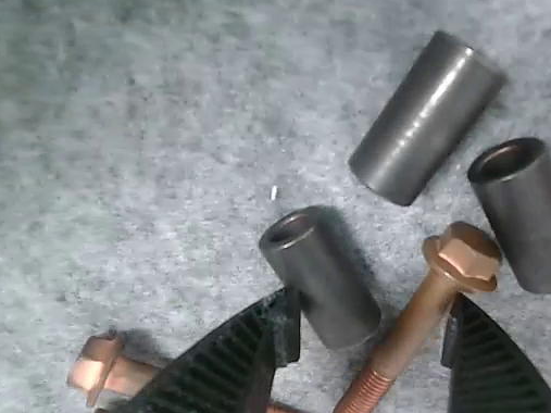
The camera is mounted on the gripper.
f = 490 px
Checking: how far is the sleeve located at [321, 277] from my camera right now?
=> Approx. 116 mm
